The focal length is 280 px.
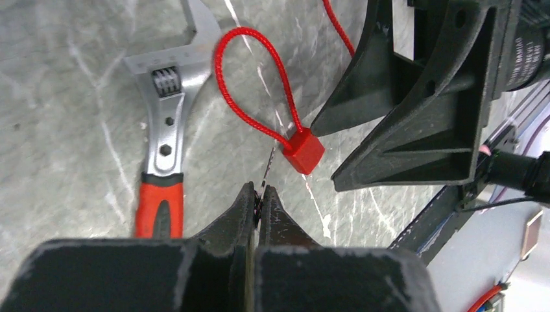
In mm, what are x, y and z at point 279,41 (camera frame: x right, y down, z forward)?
(4, -99, 238)

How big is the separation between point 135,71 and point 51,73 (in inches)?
1.85

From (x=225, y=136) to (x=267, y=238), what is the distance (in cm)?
16.2

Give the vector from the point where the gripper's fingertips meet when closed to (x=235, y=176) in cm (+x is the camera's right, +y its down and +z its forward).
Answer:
(-2.8, -0.1, 9.7)

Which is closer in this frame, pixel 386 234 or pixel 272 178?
pixel 272 178

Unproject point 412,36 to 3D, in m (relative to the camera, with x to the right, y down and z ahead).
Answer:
(0.163, -0.143, 0.329)

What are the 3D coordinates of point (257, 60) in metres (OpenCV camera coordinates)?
(-0.014, -0.080, 0.232)

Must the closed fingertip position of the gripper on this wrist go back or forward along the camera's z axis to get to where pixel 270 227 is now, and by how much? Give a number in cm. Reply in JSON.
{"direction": "back", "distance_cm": 6.1}

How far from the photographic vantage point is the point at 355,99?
0.236 meters

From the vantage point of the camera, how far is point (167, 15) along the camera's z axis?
188mm

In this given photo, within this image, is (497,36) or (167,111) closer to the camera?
(497,36)

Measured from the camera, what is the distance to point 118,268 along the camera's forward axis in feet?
0.106

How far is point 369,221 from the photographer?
1.215ft

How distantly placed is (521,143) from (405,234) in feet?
1.340

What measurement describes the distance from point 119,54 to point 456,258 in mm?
660

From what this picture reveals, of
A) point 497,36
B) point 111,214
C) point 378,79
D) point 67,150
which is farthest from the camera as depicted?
point 378,79

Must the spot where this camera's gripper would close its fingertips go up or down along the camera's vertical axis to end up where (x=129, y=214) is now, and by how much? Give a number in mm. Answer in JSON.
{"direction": "down", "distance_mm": 24}

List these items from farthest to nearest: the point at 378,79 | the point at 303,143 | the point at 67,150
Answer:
the point at 303,143, the point at 378,79, the point at 67,150

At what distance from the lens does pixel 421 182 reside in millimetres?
174

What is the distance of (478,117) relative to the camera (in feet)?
0.468

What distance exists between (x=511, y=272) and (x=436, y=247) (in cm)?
55.3

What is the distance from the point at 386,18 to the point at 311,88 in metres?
0.087

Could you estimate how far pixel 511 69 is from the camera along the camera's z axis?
16.4 cm

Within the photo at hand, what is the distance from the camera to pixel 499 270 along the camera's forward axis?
75.0cm

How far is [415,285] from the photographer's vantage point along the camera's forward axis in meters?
0.031

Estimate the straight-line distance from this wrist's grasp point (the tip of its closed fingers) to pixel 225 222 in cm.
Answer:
5.7

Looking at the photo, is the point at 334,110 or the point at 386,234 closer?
the point at 334,110
